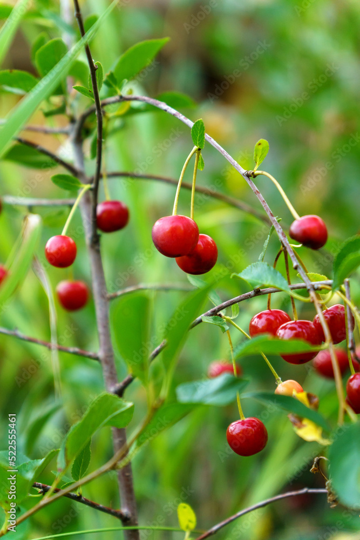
Question: To grasp the red cherry seen at (299, 333), what opening width is needed? [mm]
Answer: Roughly 16 millimeters.

Question: I need the width of the brown branch seen at (82, 500). [mm]
Answer: Around 3 millimeters across.

Question: Please identify which of the small green leaf seen at (211, 390) and the ripe red cherry seen at (175, 235) is nearest the camera.
Answer: The small green leaf is nearer the lens.

Question: Is the breadth of the ripe red cherry seen at (175, 235) smaller than 32 millimeters? (yes/no)
Answer: Yes.

Question: Guess how far the red cherry seen at (299, 333) is from the lens. [mm]
Answer: That's 247 millimeters.

